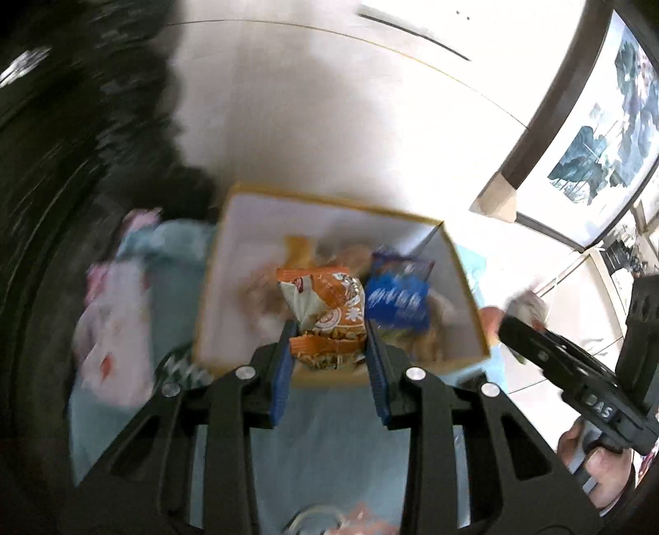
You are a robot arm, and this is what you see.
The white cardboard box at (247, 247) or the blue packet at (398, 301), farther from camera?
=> The white cardboard box.
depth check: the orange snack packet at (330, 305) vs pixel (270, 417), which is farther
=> The orange snack packet at (330, 305).
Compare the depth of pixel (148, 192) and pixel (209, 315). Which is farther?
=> Pixel (148, 192).
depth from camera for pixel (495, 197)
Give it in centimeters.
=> Approx. 39.8 centimetres.
